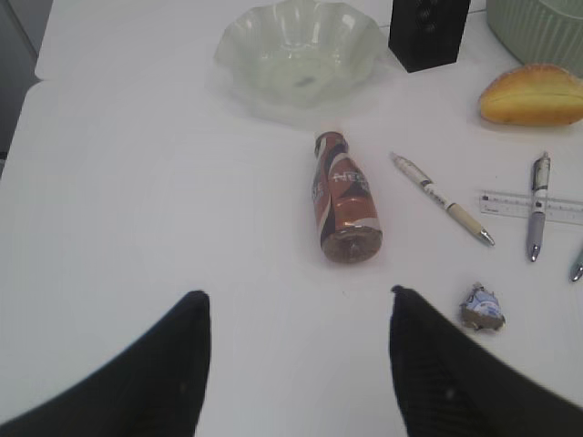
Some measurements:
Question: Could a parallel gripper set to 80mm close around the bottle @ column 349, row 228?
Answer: Yes

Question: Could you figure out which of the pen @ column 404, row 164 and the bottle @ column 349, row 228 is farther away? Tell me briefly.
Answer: The pen sits farther back.

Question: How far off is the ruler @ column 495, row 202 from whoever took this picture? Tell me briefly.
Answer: 463mm, roughly.

